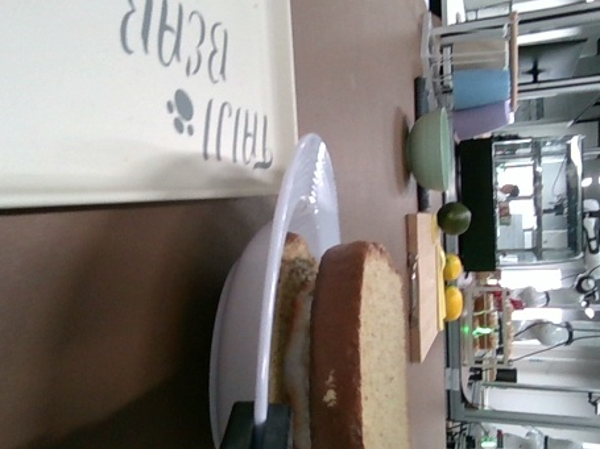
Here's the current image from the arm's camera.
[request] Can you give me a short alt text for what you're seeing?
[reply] A sideways view of a table with a bread sandwich on a white plate, a tray with lettering, and a green bowl and fruit beyond.
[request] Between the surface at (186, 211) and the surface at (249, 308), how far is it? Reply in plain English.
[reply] roughly 7.0 centimeters
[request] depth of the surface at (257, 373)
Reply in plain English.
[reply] That's 14.7 centimeters.
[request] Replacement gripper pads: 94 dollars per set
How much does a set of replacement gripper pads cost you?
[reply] A set of replacement gripper pads costs 94 dollars.
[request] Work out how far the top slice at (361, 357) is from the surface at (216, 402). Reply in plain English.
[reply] My estimate is 5.2 centimeters.
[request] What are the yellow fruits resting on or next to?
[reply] A wooden cutting board
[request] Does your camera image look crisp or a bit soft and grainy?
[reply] It looks a bit soft and grainy.
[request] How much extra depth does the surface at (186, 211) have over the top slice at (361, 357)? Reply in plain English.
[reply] Close to 5.3 centimeters.
